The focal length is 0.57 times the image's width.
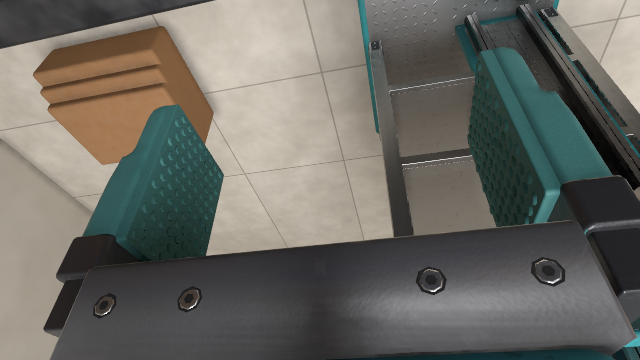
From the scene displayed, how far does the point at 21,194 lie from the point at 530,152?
2215mm

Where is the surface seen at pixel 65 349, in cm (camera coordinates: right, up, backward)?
(-4.6, -3.1, -6.7)

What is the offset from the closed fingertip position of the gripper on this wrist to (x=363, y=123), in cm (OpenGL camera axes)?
(18.3, 22.2, -146.3)

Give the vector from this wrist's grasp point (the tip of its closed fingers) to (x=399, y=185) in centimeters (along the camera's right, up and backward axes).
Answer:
(16.4, -3.1, -65.3)

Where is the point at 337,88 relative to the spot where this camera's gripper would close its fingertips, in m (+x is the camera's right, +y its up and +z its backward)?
(0.065, 0.338, -1.323)

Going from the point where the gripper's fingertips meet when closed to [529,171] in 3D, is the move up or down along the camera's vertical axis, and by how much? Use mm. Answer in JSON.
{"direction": "down", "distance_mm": 18}

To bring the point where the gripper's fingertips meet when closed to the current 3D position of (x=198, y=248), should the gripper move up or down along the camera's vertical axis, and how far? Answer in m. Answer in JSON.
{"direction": "down", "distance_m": 0.043}

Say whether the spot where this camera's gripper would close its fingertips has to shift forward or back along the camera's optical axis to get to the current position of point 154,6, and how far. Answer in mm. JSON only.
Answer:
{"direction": "forward", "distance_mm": 173}

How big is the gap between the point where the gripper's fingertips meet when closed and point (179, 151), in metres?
0.051

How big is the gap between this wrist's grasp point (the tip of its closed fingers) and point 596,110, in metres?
0.839

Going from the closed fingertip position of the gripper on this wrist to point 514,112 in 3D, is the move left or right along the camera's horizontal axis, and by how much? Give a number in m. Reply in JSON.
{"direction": "right", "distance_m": 0.043}

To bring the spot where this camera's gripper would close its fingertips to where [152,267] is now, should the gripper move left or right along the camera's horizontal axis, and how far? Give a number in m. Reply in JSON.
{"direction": "left", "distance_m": 0.037}

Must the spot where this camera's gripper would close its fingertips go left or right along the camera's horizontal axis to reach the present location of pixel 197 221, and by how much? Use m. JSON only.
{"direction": "left", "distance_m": 0.045}

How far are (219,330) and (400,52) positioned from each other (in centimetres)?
121.8

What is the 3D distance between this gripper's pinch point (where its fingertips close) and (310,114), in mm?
1450

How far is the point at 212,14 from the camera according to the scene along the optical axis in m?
1.228

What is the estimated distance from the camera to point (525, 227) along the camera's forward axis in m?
0.064

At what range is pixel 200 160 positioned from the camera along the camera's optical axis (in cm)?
13.3

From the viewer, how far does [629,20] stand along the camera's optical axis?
4.029 feet

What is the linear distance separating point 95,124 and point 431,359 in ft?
4.975
